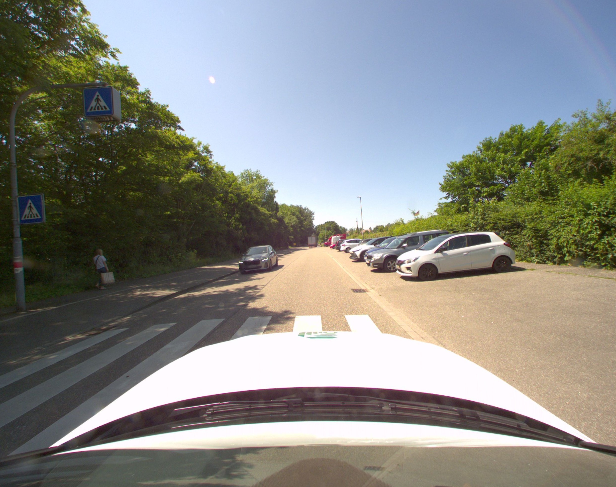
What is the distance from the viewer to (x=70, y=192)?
11922mm

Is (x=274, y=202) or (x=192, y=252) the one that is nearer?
(x=192, y=252)

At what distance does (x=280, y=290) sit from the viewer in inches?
313

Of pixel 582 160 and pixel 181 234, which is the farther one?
pixel 181 234

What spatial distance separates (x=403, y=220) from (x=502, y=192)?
909cm

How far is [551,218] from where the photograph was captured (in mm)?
8025

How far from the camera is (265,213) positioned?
45019mm

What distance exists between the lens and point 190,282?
11011mm

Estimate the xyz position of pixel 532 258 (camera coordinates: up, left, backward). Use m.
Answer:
(-0.54, -8.48, -8.90)

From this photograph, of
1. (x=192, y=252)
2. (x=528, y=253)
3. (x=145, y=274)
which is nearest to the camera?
(x=528, y=253)

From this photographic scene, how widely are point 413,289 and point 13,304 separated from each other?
11.9 m

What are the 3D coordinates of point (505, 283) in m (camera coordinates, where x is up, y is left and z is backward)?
(-1.05, -5.29, -6.37)

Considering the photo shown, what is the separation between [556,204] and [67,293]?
17.7m

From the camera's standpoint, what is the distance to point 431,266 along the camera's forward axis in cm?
816

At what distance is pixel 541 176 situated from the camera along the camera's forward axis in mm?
12949

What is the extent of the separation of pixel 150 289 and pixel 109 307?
251cm

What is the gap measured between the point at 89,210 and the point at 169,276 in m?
4.68

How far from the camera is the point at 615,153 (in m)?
8.76

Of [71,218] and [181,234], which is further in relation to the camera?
[181,234]

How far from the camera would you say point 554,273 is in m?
6.77

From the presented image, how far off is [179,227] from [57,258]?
38.1ft

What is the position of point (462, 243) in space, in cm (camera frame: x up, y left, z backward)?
(1, -547, -845)

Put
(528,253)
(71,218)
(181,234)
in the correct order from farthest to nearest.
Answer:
(181,234) > (71,218) > (528,253)
